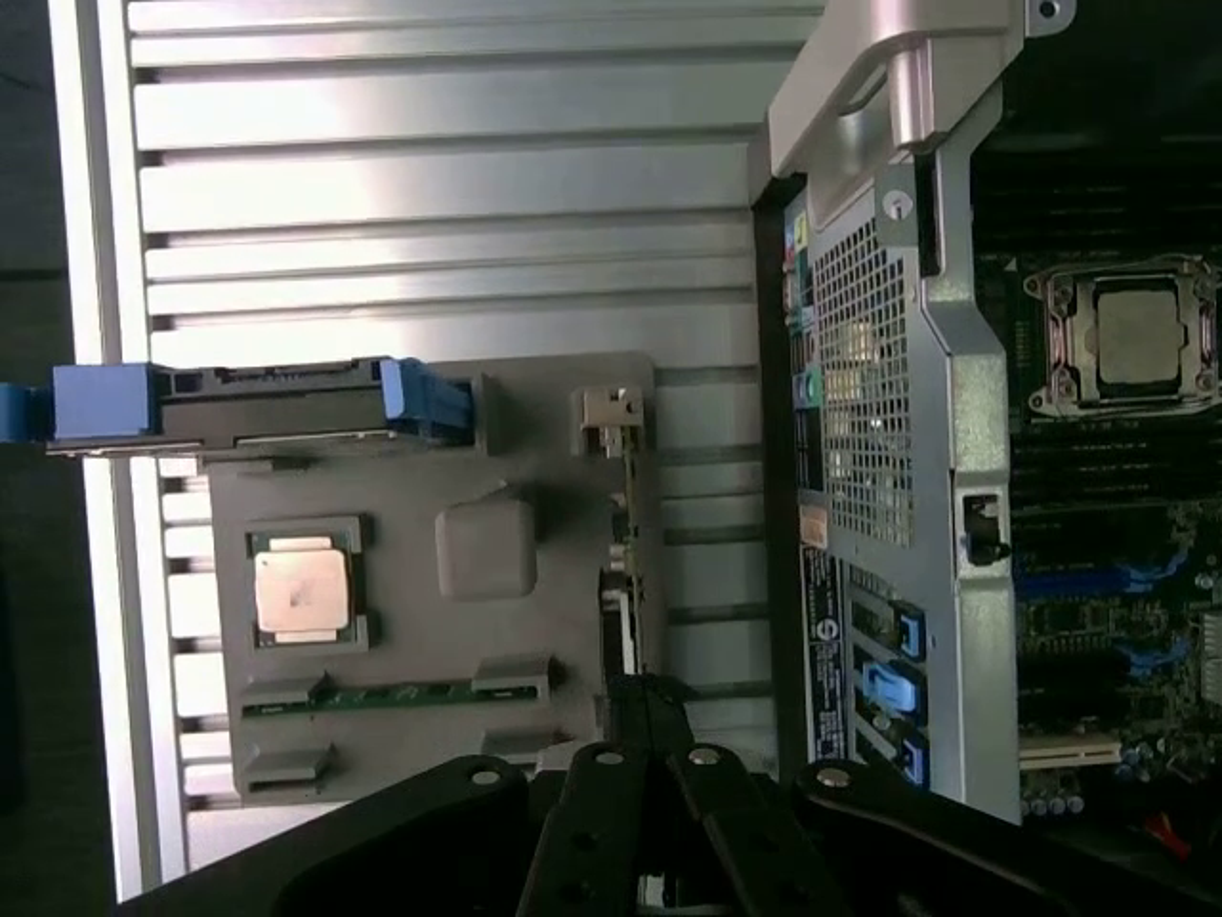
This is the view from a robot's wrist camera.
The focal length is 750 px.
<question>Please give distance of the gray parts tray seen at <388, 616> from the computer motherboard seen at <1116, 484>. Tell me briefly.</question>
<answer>0.360m or so.</answer>
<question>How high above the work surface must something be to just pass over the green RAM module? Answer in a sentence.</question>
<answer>It reaches 0.036m.</answer>
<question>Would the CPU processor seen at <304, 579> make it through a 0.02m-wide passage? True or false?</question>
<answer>false</answer>
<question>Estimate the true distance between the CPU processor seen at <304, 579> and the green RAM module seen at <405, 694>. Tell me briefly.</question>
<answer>Estimated: 0.071m.</answer>
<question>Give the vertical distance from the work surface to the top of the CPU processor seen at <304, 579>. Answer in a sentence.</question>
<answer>Its top is 0.024m up.</answer>
